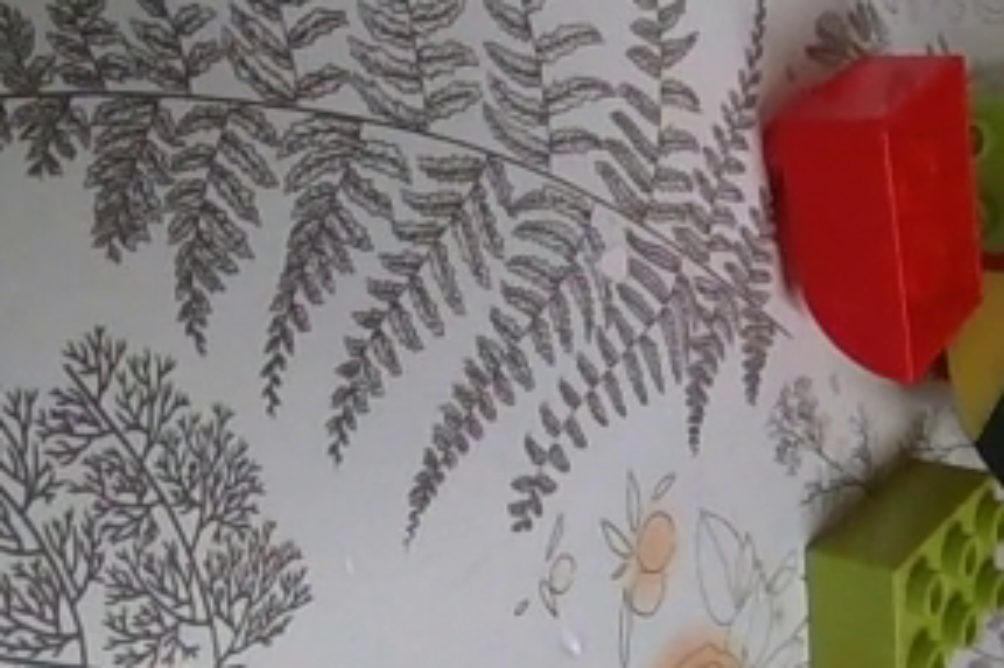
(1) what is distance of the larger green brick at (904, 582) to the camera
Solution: Approximately 25.6 cm
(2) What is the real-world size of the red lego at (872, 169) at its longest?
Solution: Approximately 5.3 cm
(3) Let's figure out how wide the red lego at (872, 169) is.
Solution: Approximately 3.6 cm
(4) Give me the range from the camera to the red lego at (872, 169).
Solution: Approximately 21.7 cm
